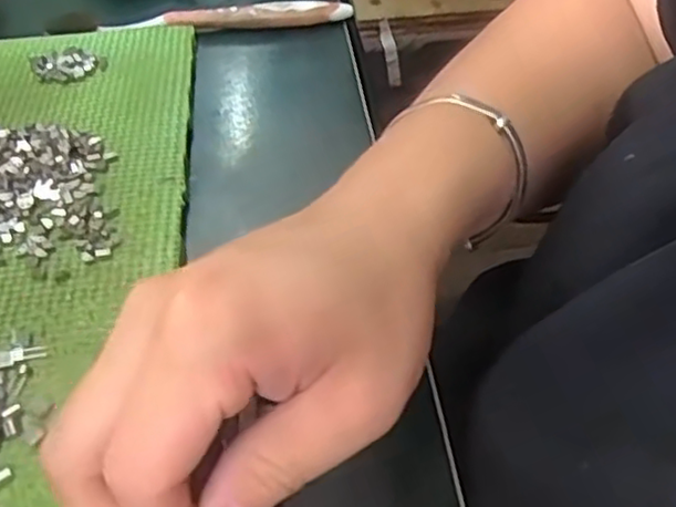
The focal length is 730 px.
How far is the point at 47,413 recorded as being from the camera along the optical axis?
25.5cm

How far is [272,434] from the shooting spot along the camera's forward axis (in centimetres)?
18.7

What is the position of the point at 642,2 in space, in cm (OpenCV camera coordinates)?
(12.0, -9.9, 28.5)

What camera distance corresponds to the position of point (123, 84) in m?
0.39

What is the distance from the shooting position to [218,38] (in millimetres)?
439

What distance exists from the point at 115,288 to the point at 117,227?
1.34 inches

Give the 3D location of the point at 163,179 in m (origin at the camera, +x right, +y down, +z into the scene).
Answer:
(-0.081, -0.034, 0.338)

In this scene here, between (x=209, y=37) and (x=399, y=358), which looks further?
(x=209, y=37)

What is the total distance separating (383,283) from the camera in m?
0.19

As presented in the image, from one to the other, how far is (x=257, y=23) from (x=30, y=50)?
0.13 meters

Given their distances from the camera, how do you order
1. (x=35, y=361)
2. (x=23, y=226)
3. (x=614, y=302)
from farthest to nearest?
(x=23, y=226) → (x=35, y=361) → (x=614, y=302)

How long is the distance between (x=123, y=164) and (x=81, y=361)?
11.0 centimetres

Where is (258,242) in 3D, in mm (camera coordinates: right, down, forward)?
(-20, -3, 187)

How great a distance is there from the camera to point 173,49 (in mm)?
417

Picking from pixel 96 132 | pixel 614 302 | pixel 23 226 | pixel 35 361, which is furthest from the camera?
pixel 96 132

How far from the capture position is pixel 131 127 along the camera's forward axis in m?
0.36

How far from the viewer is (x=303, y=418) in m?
0.19

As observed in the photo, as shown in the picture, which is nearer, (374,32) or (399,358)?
(399,358)

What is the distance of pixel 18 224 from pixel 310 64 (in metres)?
0.19

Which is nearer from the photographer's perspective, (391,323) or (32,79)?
(391,323)

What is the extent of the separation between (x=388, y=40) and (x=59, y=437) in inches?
14.25

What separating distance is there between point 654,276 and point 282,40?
32.3 centimetres

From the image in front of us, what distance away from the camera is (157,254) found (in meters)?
0.30
